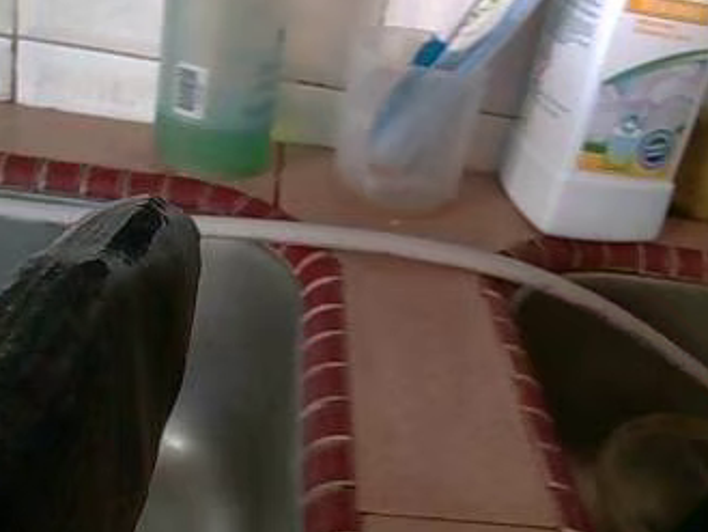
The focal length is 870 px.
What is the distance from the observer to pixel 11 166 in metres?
0.414

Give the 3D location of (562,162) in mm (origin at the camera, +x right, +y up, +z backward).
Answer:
(105, 53, -427)

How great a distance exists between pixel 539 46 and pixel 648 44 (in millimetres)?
59

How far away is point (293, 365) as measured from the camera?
34.8cm

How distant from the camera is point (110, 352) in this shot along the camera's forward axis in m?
0.075

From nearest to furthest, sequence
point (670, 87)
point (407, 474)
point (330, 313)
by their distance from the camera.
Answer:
1. point (407, 474)
2. point (330, 313)
3. point (670, 87)

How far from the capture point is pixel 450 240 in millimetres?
425

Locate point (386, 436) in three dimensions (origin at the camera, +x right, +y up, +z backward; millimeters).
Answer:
(11, -57, -299)

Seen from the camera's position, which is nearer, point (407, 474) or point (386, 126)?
point (407, 474)

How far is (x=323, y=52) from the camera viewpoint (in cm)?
46.8

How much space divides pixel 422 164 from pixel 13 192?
0.645 ft

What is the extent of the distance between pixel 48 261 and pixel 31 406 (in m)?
0.019

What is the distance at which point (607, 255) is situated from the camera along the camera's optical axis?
17.58 inches

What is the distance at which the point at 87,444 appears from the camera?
0.070 m

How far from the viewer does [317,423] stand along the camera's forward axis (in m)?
0.305

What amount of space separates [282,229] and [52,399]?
1.089 ft

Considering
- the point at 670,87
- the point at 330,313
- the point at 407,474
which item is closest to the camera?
the point at 407,474

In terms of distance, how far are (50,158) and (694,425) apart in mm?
357

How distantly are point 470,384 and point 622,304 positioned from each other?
0.153 m

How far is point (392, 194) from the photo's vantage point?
1.419 feet

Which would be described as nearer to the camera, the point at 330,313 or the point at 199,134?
the point at 330,313

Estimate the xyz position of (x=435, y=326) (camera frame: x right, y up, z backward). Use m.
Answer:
(0.034, -0.024, -0.359)
